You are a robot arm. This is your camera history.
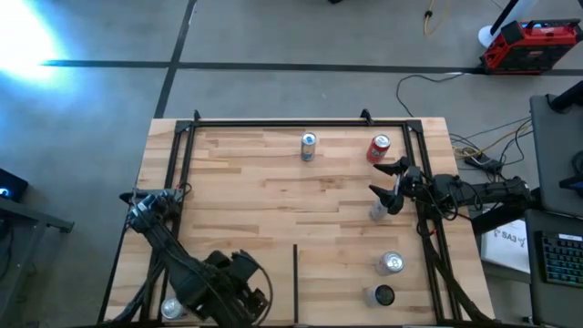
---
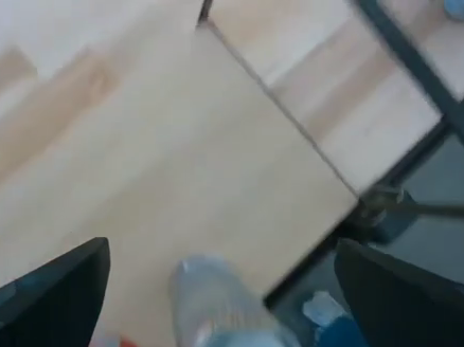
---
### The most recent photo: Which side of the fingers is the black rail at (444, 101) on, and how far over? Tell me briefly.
0.101 m right, more or less.

